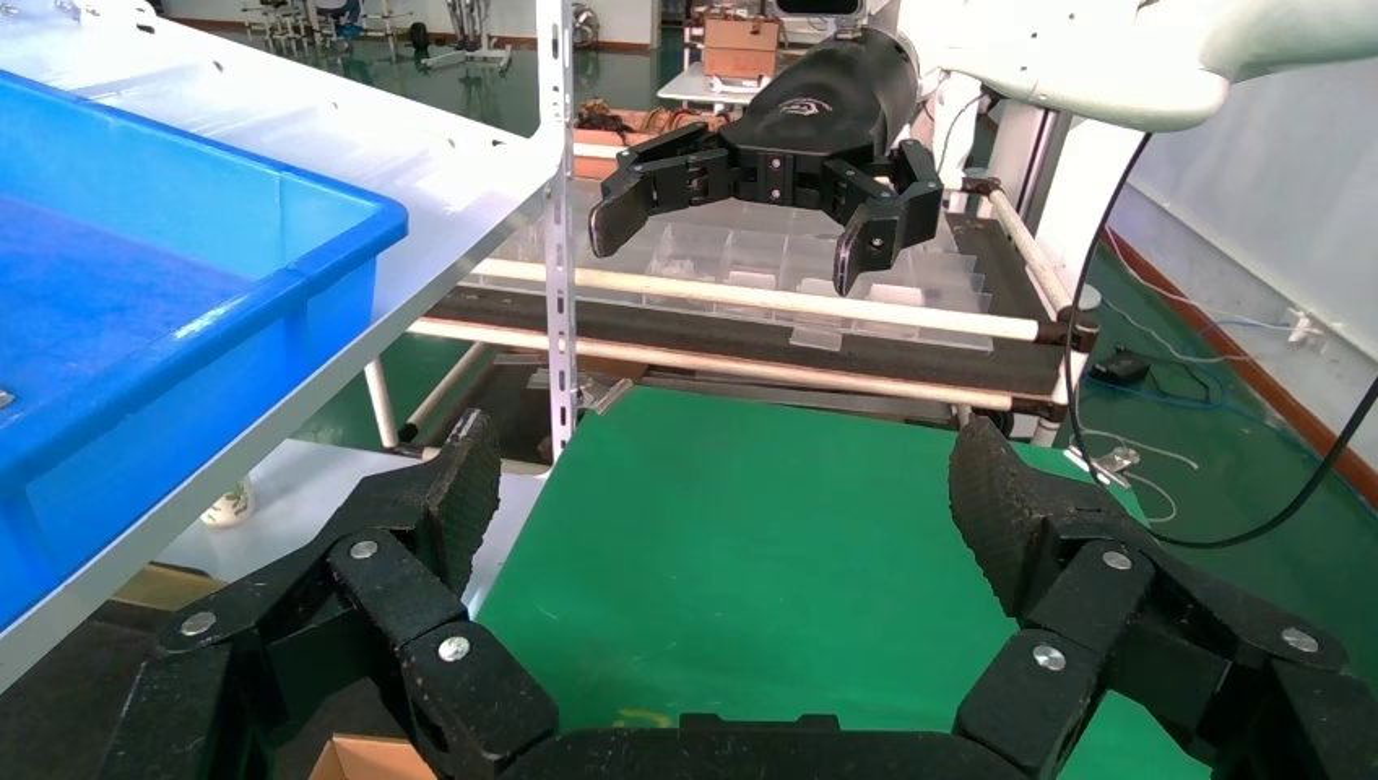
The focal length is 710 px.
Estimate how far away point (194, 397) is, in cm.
25.7
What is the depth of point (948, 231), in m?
1.280
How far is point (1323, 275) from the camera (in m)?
2.139
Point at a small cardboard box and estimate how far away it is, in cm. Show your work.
Position in the image: (738, 39)
Edge pixels: (704, 48), (777, 48)
Size in pixels = 777 - 704 = 73 px
Real size ≈ 34.4 cm
Depth = focal length · real size / size in pixels = 710 · 34.4 / 73 = 334.6 cm
